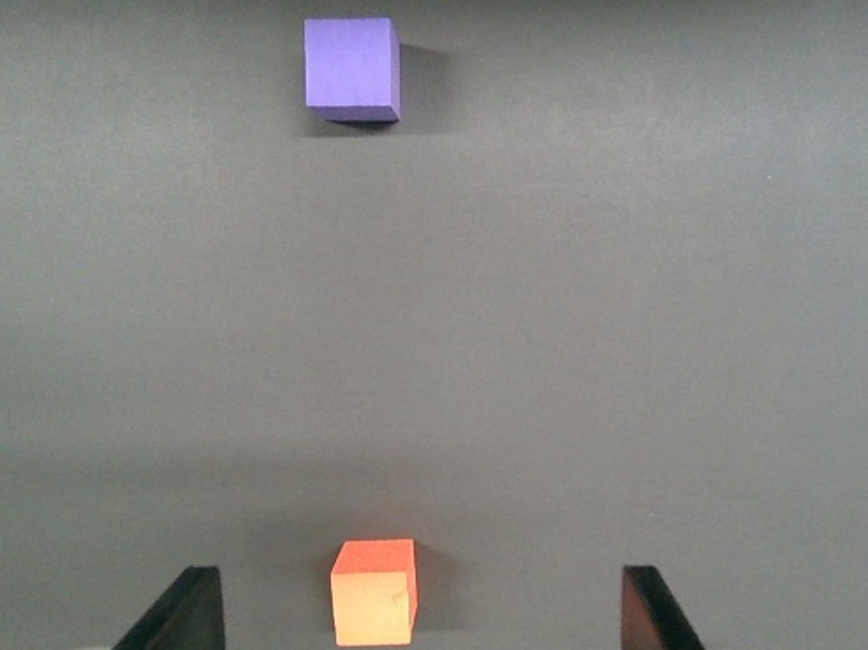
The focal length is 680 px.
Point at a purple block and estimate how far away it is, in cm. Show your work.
Pixel: (349, 51)
Edges: (305, 69), (398, 69)
Size in pixels = 398 − 305 = 93 px
Actual size ≈ 6.6 cm
Distance from the camera = focal length × actual size / size in pixels = 680 × 6.6 / 93 = 48.3 cm
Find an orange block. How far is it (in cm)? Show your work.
Pixel: (372, 575)
Edges: (374, 541), (374, 645)
Size in pixels = 645 − 541 = 104 px
Actual size ≈ 8.2 cm
Distance from the camera = focal length × actual size / size in pixels = 680 × 8.2 / 104 = 53.6 cm
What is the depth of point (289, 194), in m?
0.553
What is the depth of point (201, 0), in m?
0.532
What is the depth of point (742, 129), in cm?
53.3
